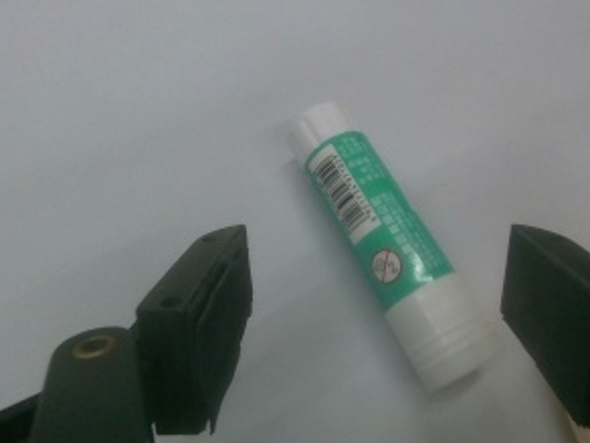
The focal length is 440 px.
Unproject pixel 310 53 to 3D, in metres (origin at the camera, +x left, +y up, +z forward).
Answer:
(-0.007, 0.074, 0.195)

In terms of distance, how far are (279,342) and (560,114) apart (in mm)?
158

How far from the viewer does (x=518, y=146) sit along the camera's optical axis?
6.93 inches

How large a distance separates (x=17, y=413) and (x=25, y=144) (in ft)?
0.418

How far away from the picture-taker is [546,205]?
0.534ft

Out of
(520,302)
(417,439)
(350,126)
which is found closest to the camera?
(520,302)

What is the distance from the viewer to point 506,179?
16.8 centimetres

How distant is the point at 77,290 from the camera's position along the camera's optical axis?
0.460 ft

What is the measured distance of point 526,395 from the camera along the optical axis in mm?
129

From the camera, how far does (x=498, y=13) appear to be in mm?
217

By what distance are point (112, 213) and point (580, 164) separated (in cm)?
18.3

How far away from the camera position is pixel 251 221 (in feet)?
0.504

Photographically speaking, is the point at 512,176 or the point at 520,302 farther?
the point at 512,176

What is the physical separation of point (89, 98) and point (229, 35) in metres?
0.064

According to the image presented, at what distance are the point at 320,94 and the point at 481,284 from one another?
99 millimetres

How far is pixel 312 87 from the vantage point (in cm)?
18.5

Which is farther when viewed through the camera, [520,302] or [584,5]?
[584,5]

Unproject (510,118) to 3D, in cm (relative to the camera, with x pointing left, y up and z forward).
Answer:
(-9.4, 4.5, 18.3)

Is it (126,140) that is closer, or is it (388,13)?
(126,140)

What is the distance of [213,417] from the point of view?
0.243ft

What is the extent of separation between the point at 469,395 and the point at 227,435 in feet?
0.237

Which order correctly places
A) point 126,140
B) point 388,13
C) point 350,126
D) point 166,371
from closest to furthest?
1. point 166,371
2. point 350,126
3. point 126,140
4. point 388,13

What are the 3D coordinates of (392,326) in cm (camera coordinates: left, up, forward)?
(-2.9, -3.1, 12.5)
